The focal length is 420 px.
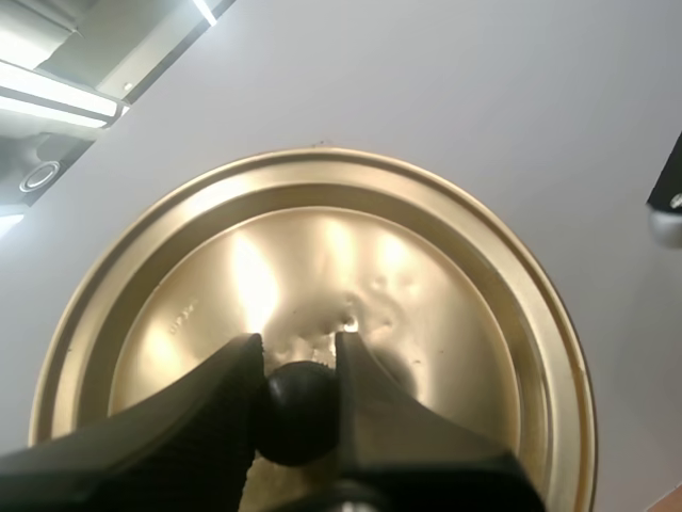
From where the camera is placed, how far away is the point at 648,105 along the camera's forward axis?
43.1 centimetres

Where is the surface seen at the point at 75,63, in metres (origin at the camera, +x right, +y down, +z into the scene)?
(-1.648, -1.154, 2.470)

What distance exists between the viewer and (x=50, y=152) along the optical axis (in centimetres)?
290.3

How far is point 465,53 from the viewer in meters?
0.391

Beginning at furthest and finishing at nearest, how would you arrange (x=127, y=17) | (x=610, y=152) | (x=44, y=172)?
(x=44, y=172)
(x=127, y=17)
(x=610, y=152)

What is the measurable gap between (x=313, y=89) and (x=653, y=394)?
21.71 inches

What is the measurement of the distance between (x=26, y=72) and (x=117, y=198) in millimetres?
2385

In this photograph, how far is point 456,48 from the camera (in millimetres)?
389

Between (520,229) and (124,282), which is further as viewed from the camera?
(520,229)

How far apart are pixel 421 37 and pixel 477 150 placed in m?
0.121

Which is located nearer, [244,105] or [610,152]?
[244,105]

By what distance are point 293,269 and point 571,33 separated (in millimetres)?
412

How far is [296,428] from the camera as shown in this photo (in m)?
0.112

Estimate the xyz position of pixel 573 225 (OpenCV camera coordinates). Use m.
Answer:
(0.248, -0.032, 0.454)

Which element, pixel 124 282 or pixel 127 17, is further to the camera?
pixel 127 17

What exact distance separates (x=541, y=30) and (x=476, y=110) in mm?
97

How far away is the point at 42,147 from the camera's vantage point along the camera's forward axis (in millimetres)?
2871

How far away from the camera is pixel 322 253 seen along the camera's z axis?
0.505 feet

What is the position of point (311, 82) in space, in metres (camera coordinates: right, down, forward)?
(-0.034, -0.157, 0.377)

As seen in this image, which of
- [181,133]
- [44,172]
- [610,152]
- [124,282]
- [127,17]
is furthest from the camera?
[44,172]

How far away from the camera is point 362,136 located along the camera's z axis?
0.394 meters

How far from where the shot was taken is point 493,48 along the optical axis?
1.293 ft

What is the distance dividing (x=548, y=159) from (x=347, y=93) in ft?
0.724
